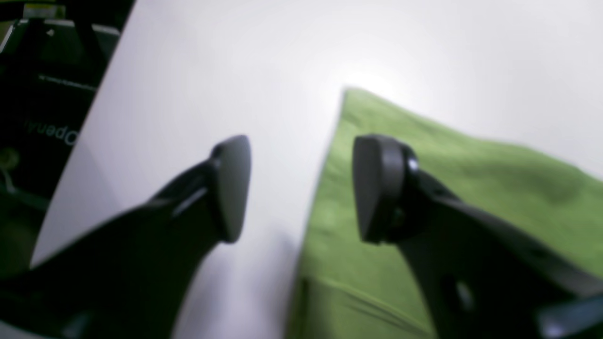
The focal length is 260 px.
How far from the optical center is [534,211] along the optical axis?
191 millimetres

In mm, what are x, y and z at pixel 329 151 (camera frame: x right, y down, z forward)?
(19, -17, 208)

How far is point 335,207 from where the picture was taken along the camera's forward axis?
0.650ft

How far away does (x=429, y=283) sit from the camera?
0.246 ft

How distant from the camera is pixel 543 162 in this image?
0.650 feet

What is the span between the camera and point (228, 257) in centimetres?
19.4

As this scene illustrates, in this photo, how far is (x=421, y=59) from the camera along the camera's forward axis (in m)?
0.222

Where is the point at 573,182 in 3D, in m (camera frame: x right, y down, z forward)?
(0.206, 0.008, 0.194)

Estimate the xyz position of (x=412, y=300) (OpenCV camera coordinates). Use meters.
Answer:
(0.074, 0.090, 0.179)

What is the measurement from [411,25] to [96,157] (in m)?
0.300

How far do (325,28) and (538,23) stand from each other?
0.621 feet

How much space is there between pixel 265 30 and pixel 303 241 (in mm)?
193

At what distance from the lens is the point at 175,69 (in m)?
0.234

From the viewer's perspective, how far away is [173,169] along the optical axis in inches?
8.33

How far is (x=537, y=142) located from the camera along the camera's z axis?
0.201 metres

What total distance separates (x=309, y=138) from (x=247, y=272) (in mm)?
115

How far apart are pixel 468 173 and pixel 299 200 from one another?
133 millimetres

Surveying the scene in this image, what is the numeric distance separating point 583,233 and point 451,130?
0.122 meters
